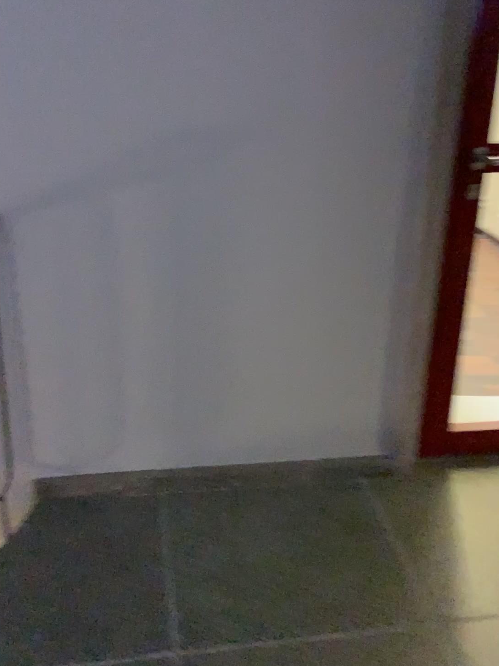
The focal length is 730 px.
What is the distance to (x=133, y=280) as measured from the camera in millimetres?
2136

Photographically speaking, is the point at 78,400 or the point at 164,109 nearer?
the point at 164,109

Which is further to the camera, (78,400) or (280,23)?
(78,400)

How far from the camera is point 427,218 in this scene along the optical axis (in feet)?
7.25

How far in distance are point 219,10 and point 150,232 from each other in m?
0.63

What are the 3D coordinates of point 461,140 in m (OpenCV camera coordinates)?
(0.63, -0.57, 2.14)

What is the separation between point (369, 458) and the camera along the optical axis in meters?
2.49

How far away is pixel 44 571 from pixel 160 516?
379mm

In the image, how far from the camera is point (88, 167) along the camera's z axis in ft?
6.53

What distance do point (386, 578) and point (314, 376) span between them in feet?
2.13

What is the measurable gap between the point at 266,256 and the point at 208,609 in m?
0.99

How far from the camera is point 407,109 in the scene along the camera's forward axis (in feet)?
6.78

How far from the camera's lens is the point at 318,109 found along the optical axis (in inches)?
79.6

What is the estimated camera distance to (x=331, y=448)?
2457 mm

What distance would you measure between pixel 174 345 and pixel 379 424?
75 cm

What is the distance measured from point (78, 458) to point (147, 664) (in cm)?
78

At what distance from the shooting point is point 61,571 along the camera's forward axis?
2005mm

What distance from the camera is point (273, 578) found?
78.8 inches

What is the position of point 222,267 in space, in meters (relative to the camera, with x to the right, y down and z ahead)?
(-0.08, -0.20, 2.16)

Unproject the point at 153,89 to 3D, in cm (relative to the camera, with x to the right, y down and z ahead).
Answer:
(-26, -66, 193)
